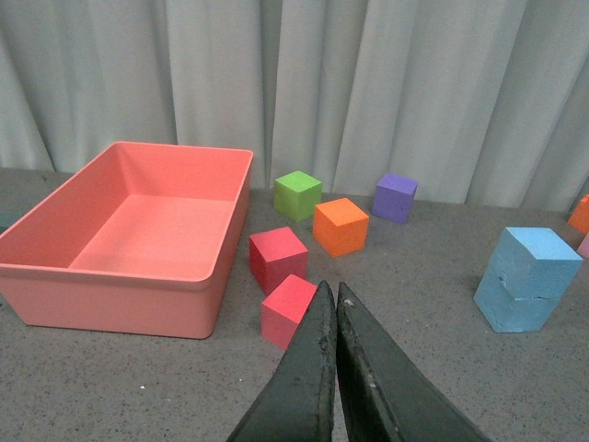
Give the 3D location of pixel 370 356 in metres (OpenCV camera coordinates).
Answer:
(0.015, 0.025, 0.071)

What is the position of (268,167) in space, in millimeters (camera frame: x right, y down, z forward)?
(-50, -116, 722)

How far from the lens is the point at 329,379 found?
0.066 metres

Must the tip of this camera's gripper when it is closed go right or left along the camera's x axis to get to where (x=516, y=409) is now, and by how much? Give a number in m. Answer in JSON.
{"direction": "right", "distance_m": 0.220}

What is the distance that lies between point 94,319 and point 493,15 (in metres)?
0.685

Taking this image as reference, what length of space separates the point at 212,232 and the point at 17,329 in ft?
0.922

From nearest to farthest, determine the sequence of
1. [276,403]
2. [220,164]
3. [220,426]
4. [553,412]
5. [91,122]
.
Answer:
[276,403] → [220,426] → [553,412] → [220,164] → [91,122]

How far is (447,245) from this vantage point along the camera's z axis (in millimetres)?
612

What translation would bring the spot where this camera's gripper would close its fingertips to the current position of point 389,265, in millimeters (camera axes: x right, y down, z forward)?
(135, 41, 456)

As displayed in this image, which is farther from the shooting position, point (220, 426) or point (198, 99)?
point (198, 99)

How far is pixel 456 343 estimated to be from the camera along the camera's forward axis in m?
0.442

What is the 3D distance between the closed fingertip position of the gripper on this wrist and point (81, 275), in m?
0.340

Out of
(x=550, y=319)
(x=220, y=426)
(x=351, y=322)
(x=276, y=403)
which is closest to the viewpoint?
(x=276, y=403)

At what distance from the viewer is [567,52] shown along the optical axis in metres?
0.569

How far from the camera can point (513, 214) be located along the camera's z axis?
71.2cm

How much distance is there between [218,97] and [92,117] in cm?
26.5

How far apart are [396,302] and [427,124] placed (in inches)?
13.54

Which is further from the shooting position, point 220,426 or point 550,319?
point 550,319

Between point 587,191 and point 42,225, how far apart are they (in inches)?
36.26

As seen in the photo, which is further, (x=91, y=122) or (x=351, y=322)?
(x=91, y=122)

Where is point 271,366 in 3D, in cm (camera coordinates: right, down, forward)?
(-2.4, 15.2, 40.1)

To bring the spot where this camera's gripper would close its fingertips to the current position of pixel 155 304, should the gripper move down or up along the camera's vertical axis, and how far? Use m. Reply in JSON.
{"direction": "down", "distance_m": 0.063}

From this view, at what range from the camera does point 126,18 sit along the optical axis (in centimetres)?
58.3

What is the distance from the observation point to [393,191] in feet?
2.082

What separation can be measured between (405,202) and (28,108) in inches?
28.40

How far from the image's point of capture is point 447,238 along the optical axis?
628 millimetres

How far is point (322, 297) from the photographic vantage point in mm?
90
